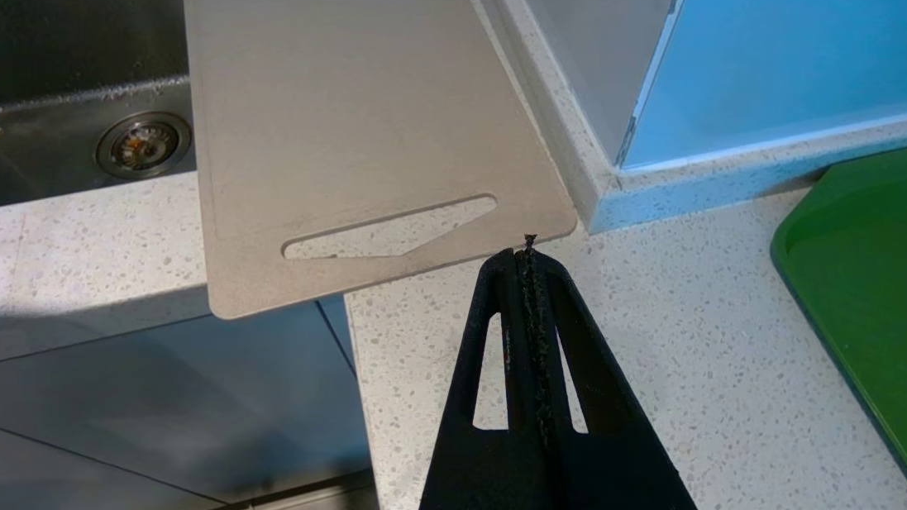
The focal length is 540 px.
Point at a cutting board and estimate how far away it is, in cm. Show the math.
Pixel: (353, 111)
Opposite edges: (197, 154), (537, 125)
Size in the image = sqrt((537 - 197)^2 + (154 - 125)^2) = 341 px
True size: about 26.9 cm
Depth = focal length * true size / size in the image = 540 * 26.9 / 341 = 42.6 cm
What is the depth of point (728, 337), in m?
0.36
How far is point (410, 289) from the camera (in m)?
0.37
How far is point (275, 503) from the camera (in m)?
1.19
